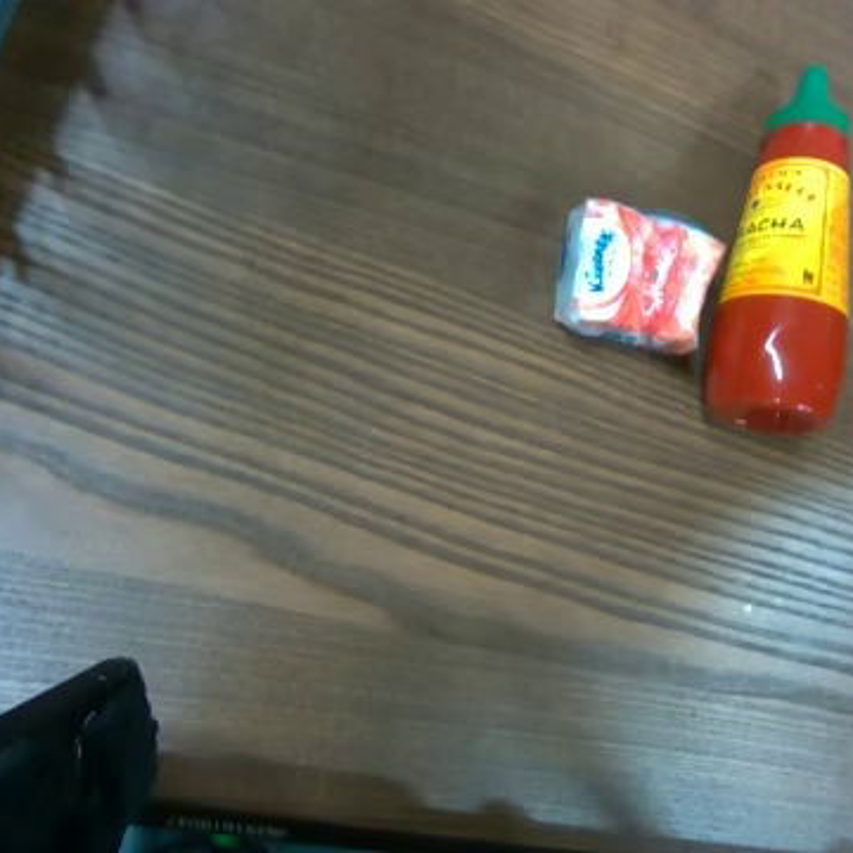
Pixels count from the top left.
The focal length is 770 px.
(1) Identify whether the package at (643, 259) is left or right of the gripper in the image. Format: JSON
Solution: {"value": "right"}
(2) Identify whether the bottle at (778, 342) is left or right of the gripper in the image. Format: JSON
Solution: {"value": "right"}
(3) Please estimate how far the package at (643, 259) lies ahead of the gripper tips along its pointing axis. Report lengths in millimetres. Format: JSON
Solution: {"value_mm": 263}
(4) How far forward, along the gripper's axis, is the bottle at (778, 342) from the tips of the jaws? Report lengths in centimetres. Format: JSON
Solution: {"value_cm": 24.6}
